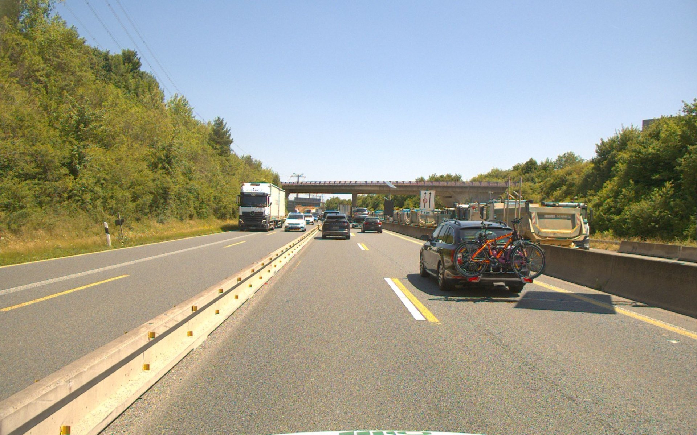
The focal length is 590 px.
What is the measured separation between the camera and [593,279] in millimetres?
13914

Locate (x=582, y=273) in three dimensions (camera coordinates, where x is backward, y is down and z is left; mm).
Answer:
(-14648, 1407, -5705)

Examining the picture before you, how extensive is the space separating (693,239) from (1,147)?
47.8 m

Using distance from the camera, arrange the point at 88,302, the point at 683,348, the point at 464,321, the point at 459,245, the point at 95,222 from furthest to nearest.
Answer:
the point at 95,222
the point at 459,245
the point at 88,302
the point at 464,321
the point at 683,348

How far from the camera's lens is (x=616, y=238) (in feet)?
188

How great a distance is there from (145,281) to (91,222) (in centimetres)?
1889

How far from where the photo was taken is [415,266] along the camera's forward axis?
18139 mm

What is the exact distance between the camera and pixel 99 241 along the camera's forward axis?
2445cm

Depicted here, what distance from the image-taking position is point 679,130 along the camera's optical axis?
58.7 metres

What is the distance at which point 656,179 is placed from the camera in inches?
2367

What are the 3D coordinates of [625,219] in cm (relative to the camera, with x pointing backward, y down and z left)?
(-5713, 54, -2644)

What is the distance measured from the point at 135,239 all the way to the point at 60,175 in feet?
14.4

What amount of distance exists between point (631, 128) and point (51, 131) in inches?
2824

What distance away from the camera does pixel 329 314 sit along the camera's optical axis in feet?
30.4

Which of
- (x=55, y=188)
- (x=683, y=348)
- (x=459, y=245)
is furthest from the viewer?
(x=55, y=188)

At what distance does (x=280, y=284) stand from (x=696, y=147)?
50.9m

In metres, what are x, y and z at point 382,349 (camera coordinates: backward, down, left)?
(-6.79, 1.50, -0.32)

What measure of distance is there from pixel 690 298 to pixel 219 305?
7954 millimetres

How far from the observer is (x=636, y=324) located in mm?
8608

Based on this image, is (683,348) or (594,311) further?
(594,311)

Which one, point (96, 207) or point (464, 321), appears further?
point (96, 207)

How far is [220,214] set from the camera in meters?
64.6

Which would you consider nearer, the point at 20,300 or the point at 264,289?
the point at 20,300
